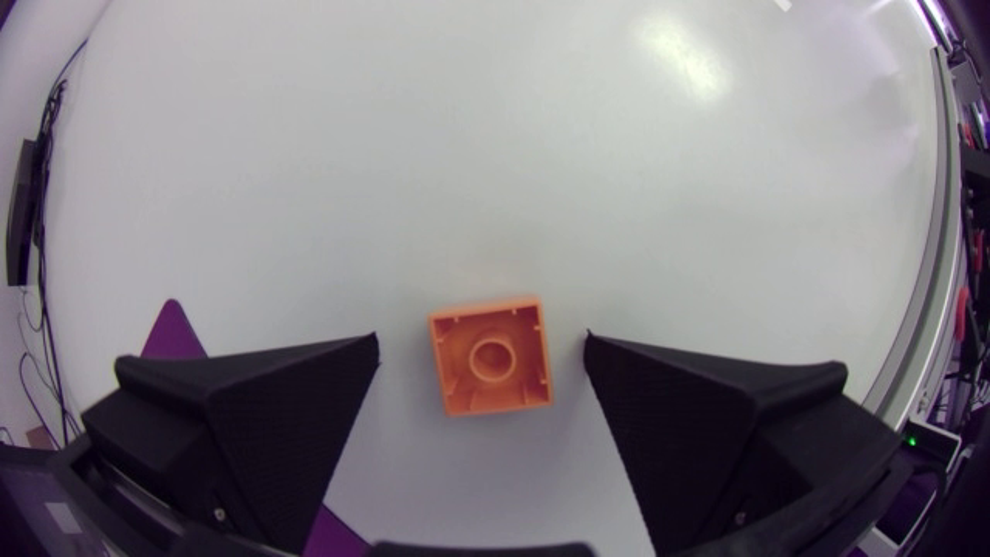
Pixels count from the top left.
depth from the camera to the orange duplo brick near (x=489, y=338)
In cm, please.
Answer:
9.4
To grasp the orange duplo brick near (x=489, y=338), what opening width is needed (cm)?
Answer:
3.2
